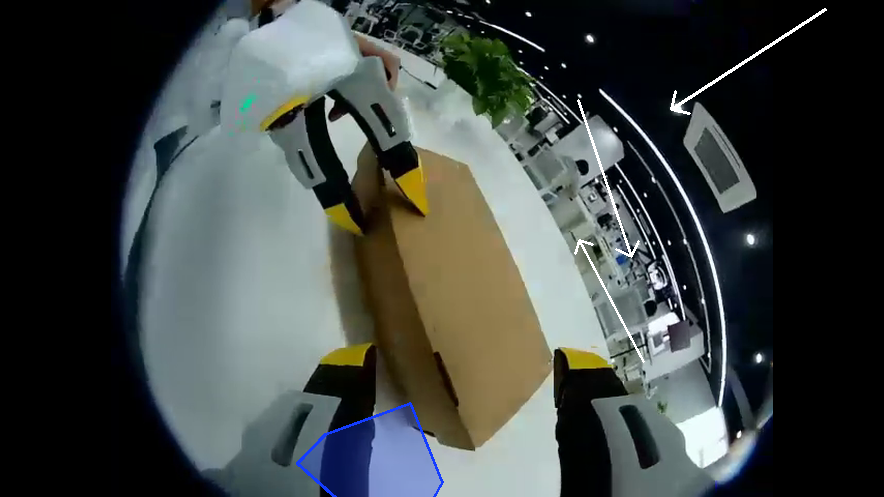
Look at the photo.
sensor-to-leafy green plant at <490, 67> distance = 17.2in
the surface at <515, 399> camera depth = 5.8in
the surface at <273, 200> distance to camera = 7.0in
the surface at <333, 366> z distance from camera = 2.9in
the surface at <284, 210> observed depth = 7.2in
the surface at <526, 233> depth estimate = 23.3in
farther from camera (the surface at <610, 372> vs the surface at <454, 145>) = the surface at <454, 145>
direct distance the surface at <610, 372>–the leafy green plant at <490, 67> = 26.4in
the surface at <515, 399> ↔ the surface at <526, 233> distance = 19.7in
